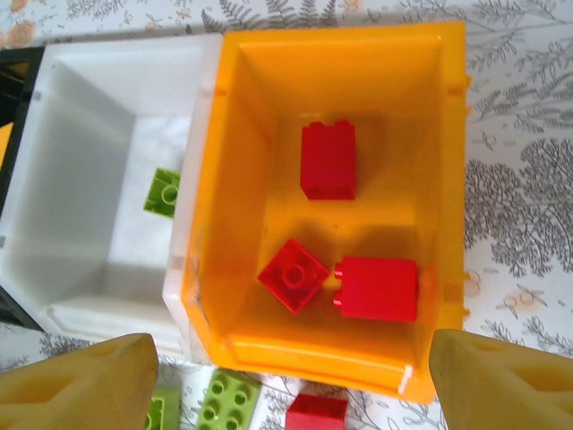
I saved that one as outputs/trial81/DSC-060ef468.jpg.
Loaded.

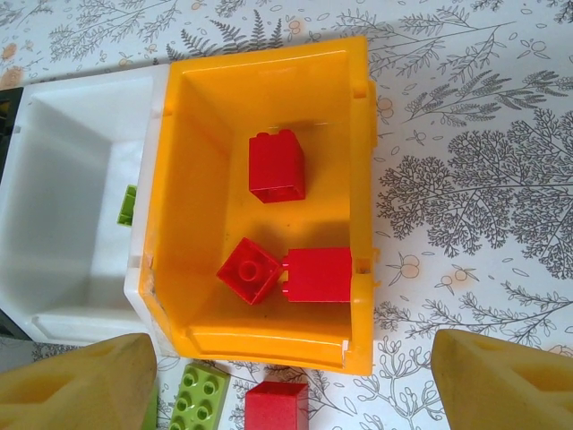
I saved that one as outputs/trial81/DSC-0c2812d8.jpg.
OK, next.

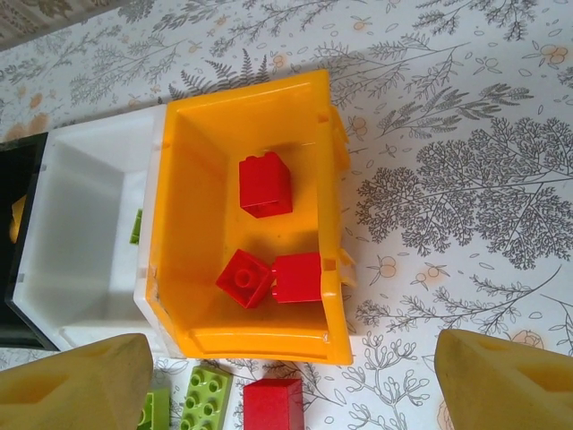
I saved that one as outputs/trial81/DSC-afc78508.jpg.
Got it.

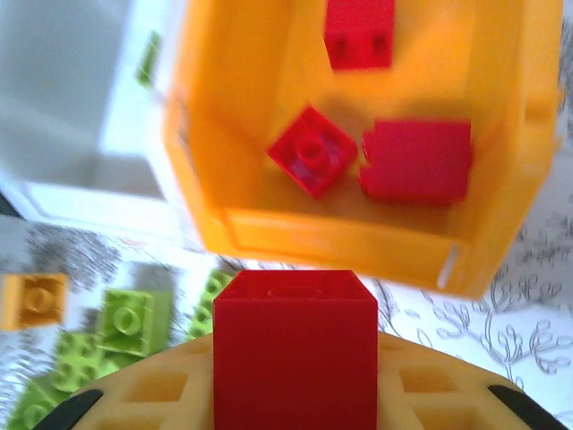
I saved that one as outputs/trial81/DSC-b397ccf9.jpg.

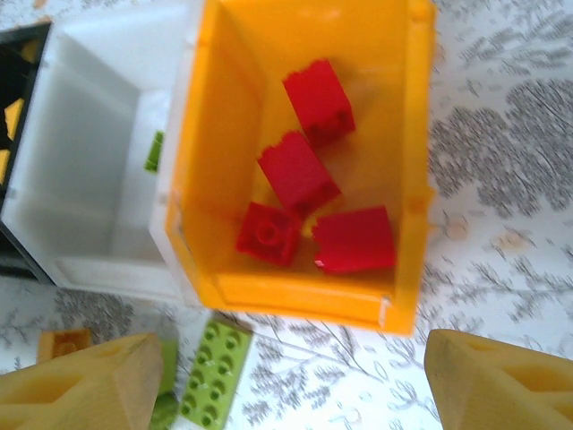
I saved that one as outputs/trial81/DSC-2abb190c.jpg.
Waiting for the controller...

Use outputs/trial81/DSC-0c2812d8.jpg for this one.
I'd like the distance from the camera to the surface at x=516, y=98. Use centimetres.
23.2
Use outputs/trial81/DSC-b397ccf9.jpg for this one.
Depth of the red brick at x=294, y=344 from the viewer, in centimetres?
6.2
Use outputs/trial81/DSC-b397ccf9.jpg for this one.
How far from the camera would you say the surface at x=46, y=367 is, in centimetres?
22.3
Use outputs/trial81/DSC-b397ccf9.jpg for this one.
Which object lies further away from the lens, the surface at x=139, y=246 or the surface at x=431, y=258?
surface at x=139, y=246
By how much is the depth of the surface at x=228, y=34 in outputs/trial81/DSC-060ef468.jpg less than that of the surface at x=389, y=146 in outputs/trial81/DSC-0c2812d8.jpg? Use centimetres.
6.5
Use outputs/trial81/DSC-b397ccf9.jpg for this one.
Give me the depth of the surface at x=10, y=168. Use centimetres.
18.0
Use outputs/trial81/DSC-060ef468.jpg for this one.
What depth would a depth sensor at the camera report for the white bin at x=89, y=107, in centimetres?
23.8
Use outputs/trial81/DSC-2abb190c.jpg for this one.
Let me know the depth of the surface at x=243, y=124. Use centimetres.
22.5
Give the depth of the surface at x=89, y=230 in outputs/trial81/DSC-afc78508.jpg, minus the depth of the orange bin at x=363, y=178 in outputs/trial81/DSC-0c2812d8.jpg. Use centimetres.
14.2
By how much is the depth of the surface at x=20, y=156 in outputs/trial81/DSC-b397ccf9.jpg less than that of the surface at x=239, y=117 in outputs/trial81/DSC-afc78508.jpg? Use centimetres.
6.8
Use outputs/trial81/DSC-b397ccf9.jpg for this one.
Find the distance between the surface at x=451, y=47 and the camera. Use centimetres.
17.6
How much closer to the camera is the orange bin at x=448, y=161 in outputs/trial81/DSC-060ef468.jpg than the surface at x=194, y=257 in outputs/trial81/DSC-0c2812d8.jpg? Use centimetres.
7.3
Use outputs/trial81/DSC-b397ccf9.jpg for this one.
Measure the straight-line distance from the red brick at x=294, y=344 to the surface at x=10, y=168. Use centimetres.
19.4
